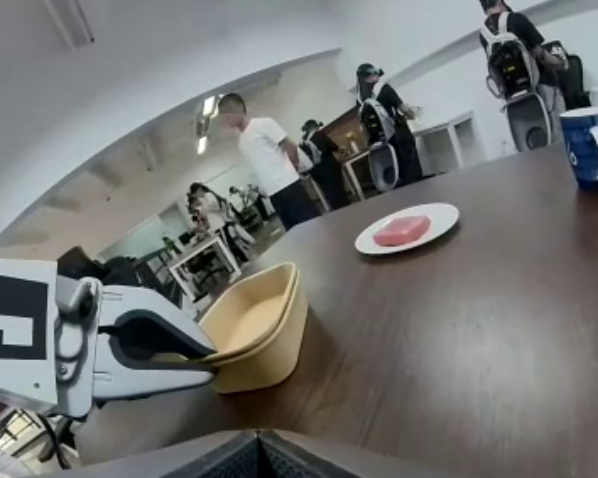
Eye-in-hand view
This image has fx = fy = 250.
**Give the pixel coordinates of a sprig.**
There isn't a sprig in this view.

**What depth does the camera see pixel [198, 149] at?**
That's 430cm.

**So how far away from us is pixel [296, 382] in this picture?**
I'd say 21cm.

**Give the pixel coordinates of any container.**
[257, 316]

